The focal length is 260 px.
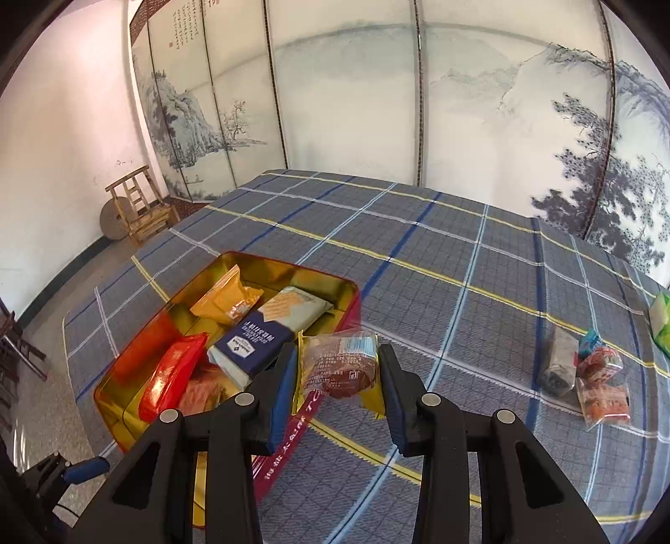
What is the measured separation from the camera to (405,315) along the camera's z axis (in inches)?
10.51

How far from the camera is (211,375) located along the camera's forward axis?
210 millimetres

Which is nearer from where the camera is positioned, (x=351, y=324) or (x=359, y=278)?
(x=351, y=324)

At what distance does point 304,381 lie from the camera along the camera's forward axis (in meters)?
0.111

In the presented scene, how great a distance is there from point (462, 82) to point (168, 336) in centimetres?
75.2

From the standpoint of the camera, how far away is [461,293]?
281 mm

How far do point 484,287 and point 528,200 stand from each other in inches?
17.27

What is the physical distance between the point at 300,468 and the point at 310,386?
0.108m

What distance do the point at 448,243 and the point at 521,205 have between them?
0.383 metres

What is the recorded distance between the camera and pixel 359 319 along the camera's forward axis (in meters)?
0.250

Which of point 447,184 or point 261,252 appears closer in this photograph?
point 261,252

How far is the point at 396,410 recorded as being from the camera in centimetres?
7.8

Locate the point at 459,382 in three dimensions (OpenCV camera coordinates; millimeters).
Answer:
(111, 89, 201)

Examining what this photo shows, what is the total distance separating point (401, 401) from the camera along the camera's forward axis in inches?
3.12

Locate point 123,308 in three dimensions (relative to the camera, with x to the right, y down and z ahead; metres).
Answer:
(-0.340, 0.040, 0.307)

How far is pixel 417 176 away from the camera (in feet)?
2.175

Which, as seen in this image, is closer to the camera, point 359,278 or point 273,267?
point 273,267

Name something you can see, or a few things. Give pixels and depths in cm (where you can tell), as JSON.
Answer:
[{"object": "green packet", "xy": [660, 323]}, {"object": "wooden chair", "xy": [140, 210], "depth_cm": 162.0}, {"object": "clear-wrapped brown pastry", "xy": [341, 367]}]
